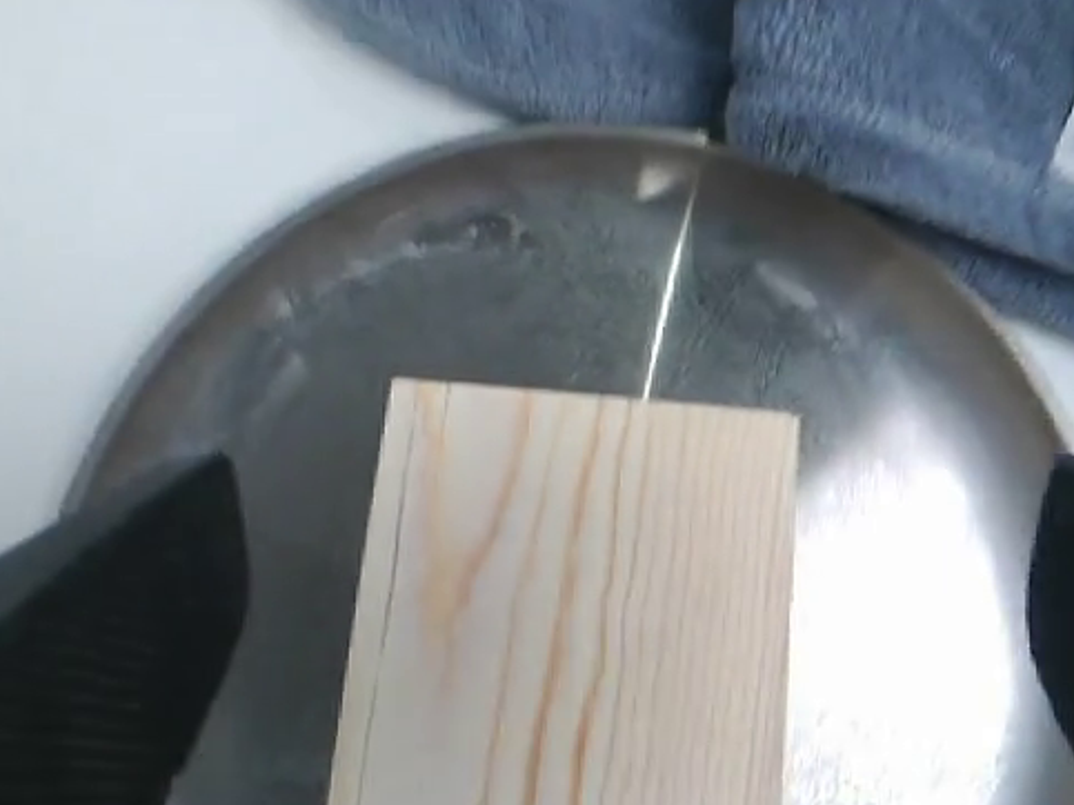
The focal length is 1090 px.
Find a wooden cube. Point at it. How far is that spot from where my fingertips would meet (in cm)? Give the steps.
Where the fingertips would meet: at (639, 591), depth ≈ 12.0 cm
Wooden cube: at (572, 617), depth ≈ 19.4 cm
Ahead = object depth - fingertip depth = 19.4 - 12.0 = 7.4 cm
Right of the fingertips ≈ -1.1 cm
Down from the fingertips ≈ 2.5 cm
Distance = √(ahead² + right² + down²) = √(7.4² + (-1.1)² + 2.5²) = 7.9 cm
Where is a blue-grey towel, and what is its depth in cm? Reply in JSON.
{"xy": [917, 61], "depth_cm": 25.5}
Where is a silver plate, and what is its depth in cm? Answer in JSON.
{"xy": [450, 272], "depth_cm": 29.0}
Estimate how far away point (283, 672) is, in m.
0.265
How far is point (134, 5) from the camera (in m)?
0.303
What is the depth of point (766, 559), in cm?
20.1
